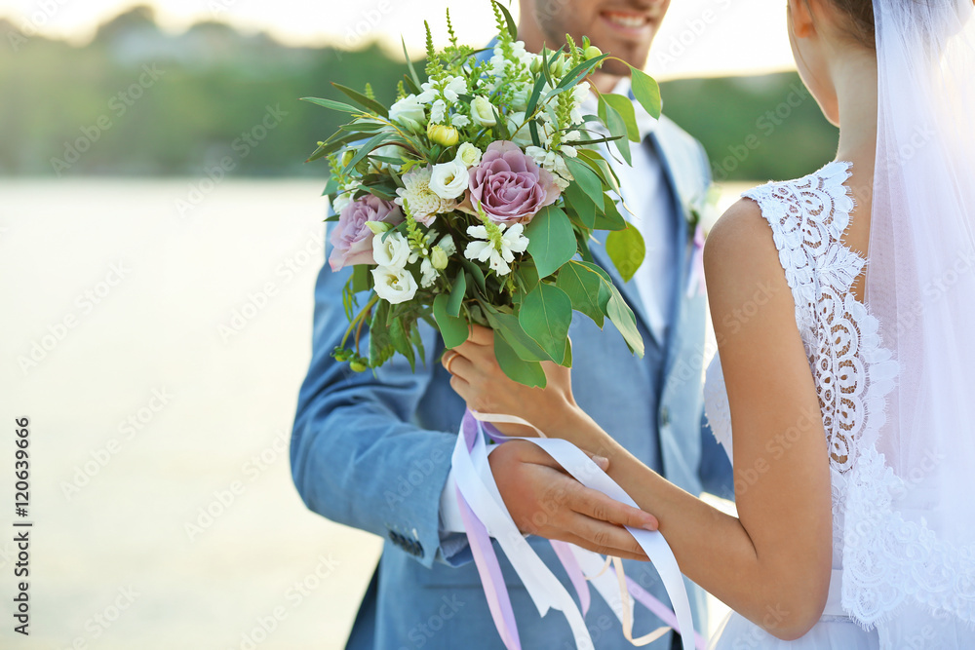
[request] Does the boutonniere or the point at 917,43 sit farther from the camera?
[reply] boutonniere
[request] What's the range from the camera to the point at 511,67, in mm? Leave out the unit.
[reply] 999
[request] Is the point at 928,66 more than 400 mm from where the picture was taken? Reply YES or NO.
[reply] YES
